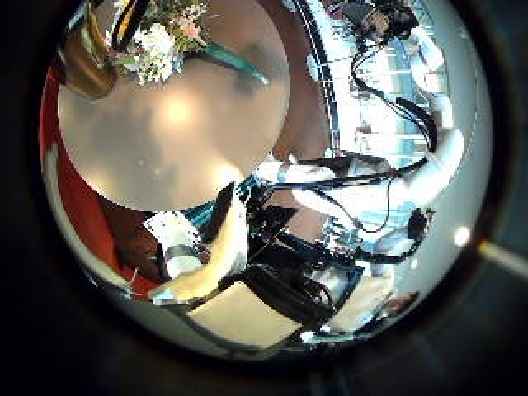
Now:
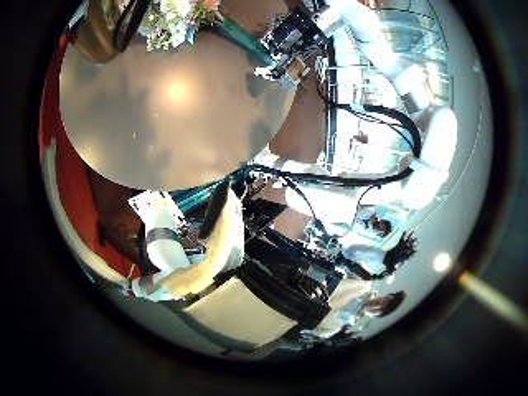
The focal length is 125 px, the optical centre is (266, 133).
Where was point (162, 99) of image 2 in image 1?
[162, 125]
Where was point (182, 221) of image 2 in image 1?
[197, 237]
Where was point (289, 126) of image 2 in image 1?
[291, 129]
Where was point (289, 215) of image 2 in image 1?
[304, 217]
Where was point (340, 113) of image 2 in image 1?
[340, 107]
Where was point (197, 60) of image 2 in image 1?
[188, 85]
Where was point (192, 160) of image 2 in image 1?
[198, 178]
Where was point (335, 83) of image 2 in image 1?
[330, 79]
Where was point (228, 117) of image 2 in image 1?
[227, 133]
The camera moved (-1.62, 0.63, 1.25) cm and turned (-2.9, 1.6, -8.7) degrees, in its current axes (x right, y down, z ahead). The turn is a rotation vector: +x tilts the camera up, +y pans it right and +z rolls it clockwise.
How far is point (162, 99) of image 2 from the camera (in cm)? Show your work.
Same point in image 1: (162, 125)
Lens distortion: too large to triangulate
Depth ≈ 22.1 cm
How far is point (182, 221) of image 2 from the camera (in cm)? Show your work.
Same point in image 1: (197, 237)
Lens distortion: too large to triangulate
Depth ≈ 33.2 cm
